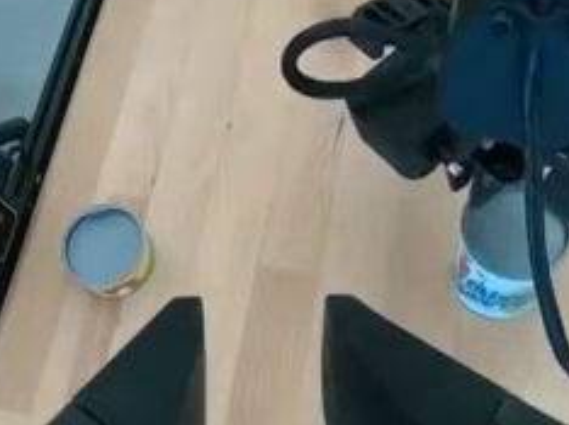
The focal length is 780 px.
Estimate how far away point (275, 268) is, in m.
0.574
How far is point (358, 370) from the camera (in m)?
0.091
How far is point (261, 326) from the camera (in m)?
0.557
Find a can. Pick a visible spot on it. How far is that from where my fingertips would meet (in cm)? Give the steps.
Where the fingertips would meet: at (269, 330), depth ≈ 10.9 cm
Can: at (110, 256), depth ≈ 57.7 cm
Forward = object depth - fingertip depth = 57.7 - 10.9 = 46.8 cm
Right of the fingertips ≈ -7.1 cm
Down from the fingertips ≈ 2.5 cm
Distance = √(forward² + right² + down²) = √(46.8² + (-7.1)² + 2.5²) = 47.4 cm
